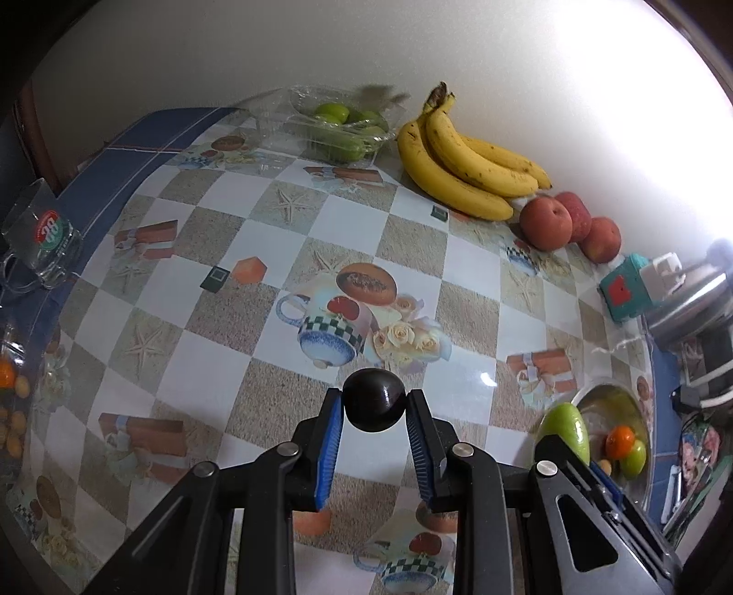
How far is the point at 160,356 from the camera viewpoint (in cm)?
18.1

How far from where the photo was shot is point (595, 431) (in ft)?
0.749

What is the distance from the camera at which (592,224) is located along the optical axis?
32.5 cm

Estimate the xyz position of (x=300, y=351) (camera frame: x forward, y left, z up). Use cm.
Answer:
(20.9, 5.4, -2.2)

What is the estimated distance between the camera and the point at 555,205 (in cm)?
28.4

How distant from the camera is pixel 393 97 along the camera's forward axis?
0.320 m

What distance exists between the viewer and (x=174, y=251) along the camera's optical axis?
21.8 cm

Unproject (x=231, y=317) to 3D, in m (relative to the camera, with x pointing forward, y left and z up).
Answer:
(0.208, 0.114, 0.004)

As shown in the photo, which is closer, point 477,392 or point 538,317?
point 477,392

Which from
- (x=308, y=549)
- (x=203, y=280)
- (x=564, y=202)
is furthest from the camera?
(x=564, y=202)

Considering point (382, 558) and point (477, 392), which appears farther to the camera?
point (477, 392)

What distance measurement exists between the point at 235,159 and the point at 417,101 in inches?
10.66

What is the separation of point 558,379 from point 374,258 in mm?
228

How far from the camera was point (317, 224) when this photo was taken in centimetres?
26.0

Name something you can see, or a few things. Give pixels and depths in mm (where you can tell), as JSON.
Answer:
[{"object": "dark round plum", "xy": [374, 400], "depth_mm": 112}, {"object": "glass mug", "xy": [39, 238]}]

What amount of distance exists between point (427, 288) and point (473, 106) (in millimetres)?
299

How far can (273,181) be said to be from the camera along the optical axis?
0.890ft

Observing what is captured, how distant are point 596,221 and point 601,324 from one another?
0.559ft
